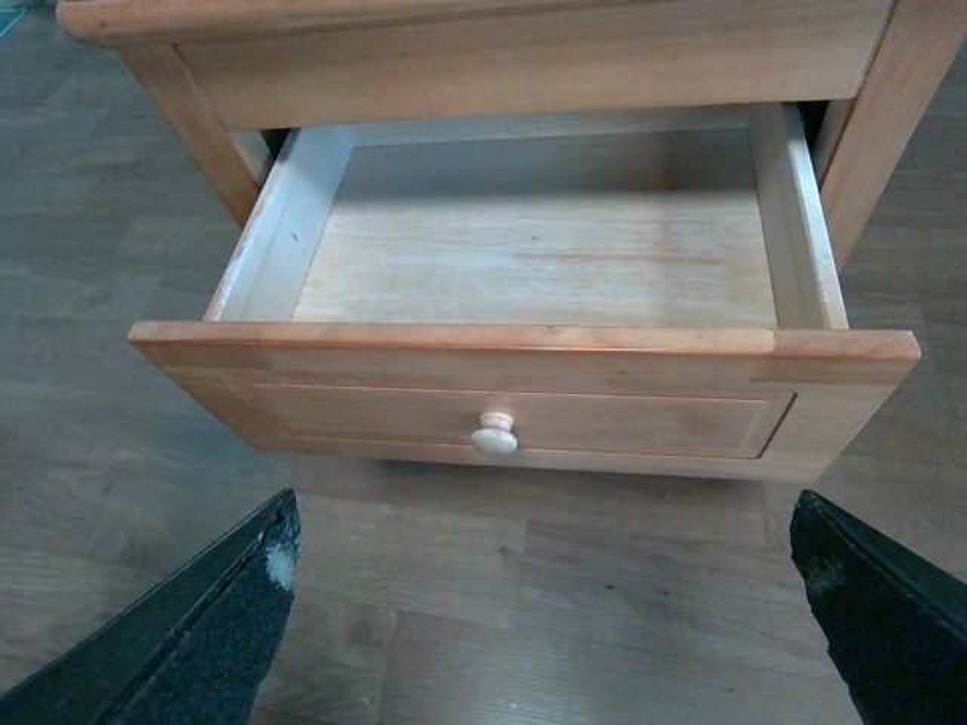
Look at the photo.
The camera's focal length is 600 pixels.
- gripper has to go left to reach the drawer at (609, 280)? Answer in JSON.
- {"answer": false}
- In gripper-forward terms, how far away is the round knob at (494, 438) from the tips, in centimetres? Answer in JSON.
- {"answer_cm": 17.8}
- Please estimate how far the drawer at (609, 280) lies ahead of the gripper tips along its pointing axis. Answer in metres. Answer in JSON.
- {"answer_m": 0.311}
